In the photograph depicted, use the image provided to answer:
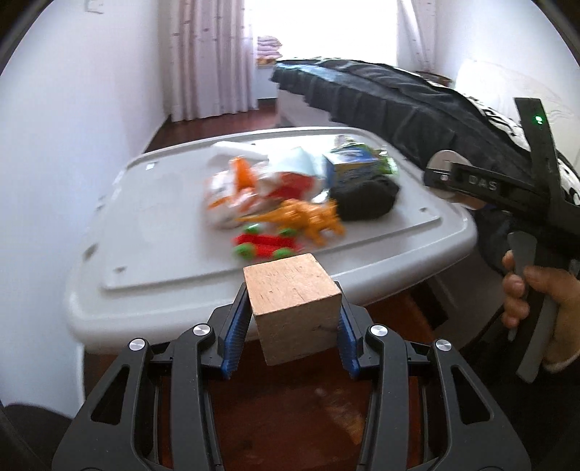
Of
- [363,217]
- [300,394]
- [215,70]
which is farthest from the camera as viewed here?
[215,70]

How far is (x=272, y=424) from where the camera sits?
33.8cm

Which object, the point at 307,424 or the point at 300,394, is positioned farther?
the point at 300,394

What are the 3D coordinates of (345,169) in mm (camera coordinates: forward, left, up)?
(309, -77, 97)

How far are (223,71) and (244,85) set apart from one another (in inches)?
9.55

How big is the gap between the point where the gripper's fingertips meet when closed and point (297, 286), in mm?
46

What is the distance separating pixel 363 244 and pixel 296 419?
0.39m

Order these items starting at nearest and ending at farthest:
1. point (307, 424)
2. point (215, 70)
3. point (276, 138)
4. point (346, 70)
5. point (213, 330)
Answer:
point (213, 330), point (307, 424), point (276, 138), point (346, 70), point (215, 70)

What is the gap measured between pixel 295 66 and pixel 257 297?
4.202 feet

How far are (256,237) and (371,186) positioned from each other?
157mm

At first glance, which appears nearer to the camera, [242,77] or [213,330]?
[213,330]

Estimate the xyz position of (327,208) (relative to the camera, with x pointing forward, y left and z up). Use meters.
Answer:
(0.246, -0.038, 0.031)

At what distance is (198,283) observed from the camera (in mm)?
211

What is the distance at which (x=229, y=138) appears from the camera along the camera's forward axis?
0.46m

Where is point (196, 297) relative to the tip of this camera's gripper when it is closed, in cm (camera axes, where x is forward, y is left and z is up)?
(6.9, 9.4, -2.5)

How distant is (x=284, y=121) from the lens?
1.41 metres

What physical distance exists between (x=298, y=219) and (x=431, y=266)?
6.89 inches

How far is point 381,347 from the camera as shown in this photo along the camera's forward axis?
2.61 inches

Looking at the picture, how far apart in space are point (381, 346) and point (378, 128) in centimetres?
60.5

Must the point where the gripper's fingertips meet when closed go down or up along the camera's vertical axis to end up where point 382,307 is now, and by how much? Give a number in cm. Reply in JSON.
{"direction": "down", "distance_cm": 6.6}

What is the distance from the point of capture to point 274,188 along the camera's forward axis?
0.27 meters

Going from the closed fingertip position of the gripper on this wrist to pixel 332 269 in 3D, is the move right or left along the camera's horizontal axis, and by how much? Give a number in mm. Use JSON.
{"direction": "right", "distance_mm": 42}

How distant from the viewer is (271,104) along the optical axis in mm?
1970

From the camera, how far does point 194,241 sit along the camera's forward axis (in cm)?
25.1

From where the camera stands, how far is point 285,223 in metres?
0.24

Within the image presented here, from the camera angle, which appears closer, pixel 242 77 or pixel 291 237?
pixel 291 237

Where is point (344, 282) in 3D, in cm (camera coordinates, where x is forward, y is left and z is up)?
(21.2, -5.1, -4.5)
